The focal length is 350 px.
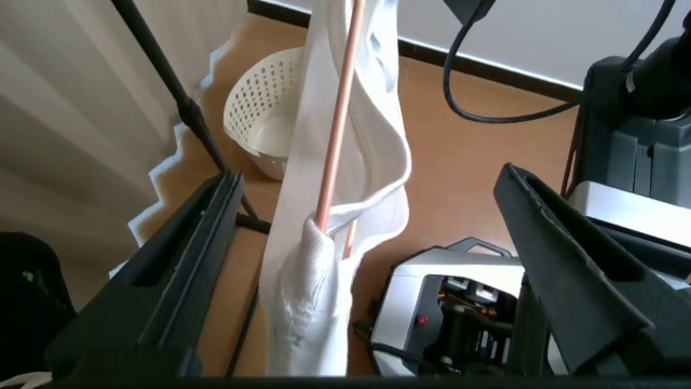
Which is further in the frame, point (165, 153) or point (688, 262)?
point (165, 153)

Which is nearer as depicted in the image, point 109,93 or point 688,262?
point 688,262

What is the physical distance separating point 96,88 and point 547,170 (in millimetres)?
1433

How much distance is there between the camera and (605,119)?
46.5 centimetres

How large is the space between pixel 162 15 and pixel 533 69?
4.163ft

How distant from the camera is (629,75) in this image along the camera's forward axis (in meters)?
0.448

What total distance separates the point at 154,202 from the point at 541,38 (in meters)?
1.460

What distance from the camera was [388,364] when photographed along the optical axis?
3.251 feet

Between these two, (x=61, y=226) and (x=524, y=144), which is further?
(x=524, y=144)

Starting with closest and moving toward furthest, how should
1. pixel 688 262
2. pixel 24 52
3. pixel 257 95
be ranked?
pixel 688 262 < pixel 24 52 < pixel 257 95

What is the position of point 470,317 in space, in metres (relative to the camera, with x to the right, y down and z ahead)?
(0.372, 0.365, 1.014)

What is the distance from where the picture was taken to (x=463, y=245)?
1088 millimetres

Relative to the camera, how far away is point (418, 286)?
1.029m

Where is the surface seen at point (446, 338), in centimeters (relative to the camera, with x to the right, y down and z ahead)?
(29.9, 42.3, 100.1)

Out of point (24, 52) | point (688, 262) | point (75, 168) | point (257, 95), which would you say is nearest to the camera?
point (688, 262)

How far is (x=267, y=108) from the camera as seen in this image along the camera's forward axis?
1.272 m

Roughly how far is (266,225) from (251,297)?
9.92 inches

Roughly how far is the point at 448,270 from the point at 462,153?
498 mm

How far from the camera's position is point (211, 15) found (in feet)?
3.953

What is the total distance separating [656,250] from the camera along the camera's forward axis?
16.32 inches

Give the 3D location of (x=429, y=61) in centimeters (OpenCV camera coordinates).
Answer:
(35.5, -53.2, 143.5)

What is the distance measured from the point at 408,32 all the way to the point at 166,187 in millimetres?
1078

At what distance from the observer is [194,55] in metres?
1.194
